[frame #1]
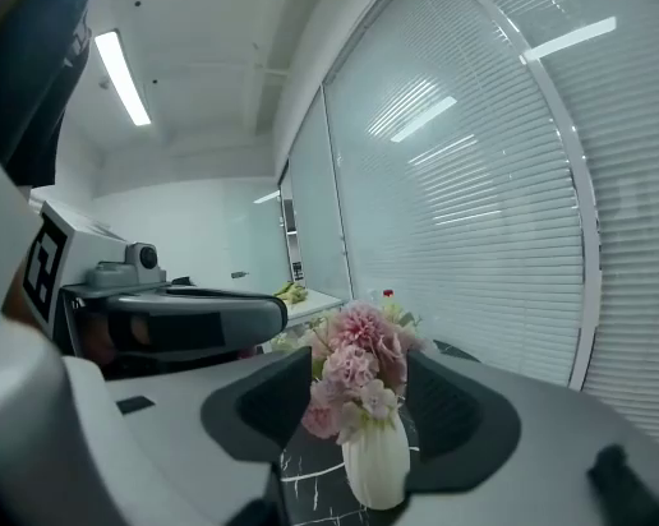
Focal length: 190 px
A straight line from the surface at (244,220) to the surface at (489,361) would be 3.2 metres long.
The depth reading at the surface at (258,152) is 3.0 metres.
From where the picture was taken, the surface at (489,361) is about 0.5 metres away.
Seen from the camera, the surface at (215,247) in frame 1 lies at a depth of 2.7 metres.
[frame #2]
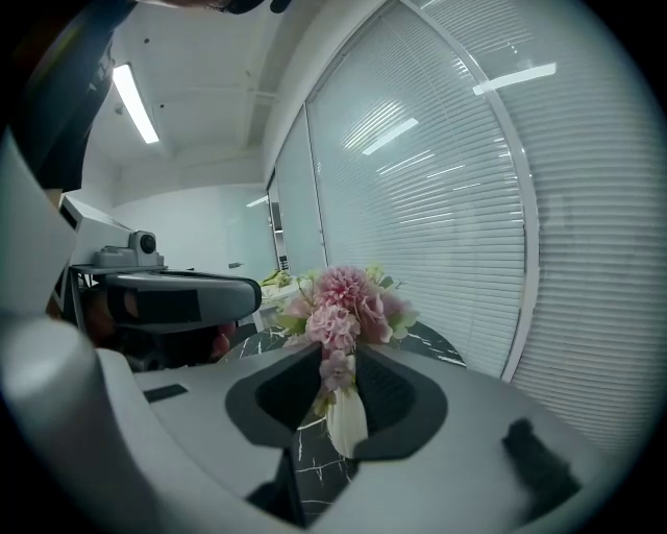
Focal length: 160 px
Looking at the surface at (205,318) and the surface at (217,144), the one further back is the surface at (217,144).
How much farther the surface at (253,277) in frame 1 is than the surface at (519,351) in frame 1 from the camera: 2.5 metres.
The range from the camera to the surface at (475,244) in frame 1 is 0.5 metres.
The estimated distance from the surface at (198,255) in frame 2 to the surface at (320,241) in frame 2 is 2.4 metres.
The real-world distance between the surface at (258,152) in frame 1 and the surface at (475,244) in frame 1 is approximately 3.5 metres.
